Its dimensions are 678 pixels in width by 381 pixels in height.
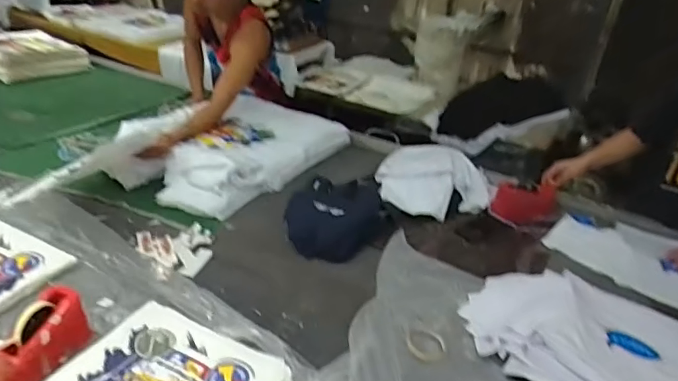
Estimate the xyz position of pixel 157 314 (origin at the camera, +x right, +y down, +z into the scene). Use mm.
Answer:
(-377, 258, 1028)

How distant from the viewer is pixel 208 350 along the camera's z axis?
3.161 ft

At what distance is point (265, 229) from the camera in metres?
1.407

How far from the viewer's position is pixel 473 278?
1.223 meters

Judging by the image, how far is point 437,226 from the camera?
5.107ft

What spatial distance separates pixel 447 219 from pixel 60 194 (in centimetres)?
113.5

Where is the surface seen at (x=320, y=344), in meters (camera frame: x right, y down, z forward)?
(-0.037, 0.314, 1.009)

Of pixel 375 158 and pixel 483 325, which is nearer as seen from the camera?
pixel 483 325

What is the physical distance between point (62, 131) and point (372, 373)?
5.036ft

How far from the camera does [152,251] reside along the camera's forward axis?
1.262 m

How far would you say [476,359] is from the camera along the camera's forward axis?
3.368 feet

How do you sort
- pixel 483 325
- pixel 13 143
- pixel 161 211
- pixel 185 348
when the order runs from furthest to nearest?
1. pixel 13 143
2. pixel 161 211
3. pixel 483 325
4. pixel 185 348

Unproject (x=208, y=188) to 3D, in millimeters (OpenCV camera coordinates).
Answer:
(-371, -5, 1414)

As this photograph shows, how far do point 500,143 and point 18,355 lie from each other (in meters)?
2.423

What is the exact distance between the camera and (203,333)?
0.996m

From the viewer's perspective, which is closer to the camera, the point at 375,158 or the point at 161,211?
the point at 161,211

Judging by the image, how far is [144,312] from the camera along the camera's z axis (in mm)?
1029

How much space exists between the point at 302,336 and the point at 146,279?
377 mm

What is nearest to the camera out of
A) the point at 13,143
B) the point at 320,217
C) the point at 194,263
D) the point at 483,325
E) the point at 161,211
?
the point at 483,325

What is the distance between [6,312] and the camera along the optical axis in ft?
3.324

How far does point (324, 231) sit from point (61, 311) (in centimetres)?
65.4

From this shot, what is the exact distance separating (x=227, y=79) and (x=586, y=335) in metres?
1.448

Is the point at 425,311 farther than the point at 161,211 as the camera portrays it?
No
